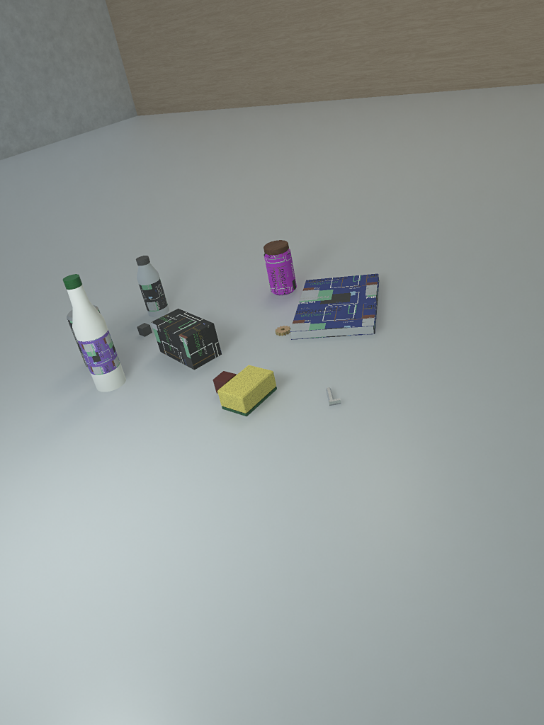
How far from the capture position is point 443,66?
3272mm

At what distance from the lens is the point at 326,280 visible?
137.4 cm

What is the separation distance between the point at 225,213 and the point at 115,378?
1.07 m

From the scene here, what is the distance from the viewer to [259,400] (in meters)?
1.02

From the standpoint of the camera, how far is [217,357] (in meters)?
1.20

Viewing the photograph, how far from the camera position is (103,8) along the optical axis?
14.986 feet

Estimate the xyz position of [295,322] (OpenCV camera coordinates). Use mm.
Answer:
(49, -83, 1224)

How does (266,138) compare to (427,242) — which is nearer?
(427,242)

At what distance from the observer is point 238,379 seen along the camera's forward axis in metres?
1.03

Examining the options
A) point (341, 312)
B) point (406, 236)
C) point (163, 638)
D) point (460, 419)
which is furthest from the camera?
point (406, 236)

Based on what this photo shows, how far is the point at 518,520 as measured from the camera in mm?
718

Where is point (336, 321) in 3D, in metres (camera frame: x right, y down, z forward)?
(0.129, -0.082, 1.195)

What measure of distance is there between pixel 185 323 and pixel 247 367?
0.20 metres

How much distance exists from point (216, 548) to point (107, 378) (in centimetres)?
49.7

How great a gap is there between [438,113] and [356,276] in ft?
6.19

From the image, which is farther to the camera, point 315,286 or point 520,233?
point 520,233

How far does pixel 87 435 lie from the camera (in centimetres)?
104.4
